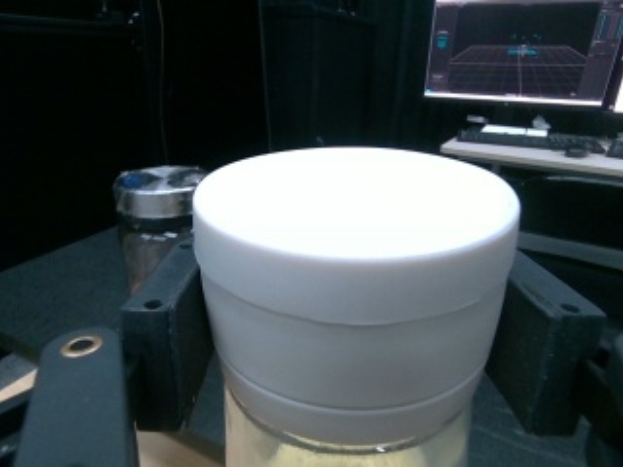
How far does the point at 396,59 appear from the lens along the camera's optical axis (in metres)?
2.130

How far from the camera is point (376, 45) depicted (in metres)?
2.143

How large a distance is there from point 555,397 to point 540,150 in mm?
1647

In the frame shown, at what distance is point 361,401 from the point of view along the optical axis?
0.214 feet

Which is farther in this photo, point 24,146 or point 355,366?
point 24,146

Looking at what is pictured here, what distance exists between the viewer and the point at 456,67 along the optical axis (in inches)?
71.27

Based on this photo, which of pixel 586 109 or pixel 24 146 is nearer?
pixel 24 146

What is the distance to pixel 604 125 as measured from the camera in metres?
1.681

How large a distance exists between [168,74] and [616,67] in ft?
5.286

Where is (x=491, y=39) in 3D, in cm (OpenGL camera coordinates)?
(73.1, 78.7, -172.5)

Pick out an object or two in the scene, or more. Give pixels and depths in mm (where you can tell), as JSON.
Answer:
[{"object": "metal lid", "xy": [156, 201]}, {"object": "white-lidded jar", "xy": [357, 292], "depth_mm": 57}]

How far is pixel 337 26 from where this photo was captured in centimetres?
164.5

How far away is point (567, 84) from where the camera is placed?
1654mm

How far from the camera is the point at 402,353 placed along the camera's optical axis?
2.43 inches

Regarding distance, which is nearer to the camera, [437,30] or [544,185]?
[544,185]

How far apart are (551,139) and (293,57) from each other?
1.042 meters

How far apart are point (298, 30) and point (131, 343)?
1621mm

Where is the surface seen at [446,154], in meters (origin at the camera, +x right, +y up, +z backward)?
(0.488, 0.285, -1.535)
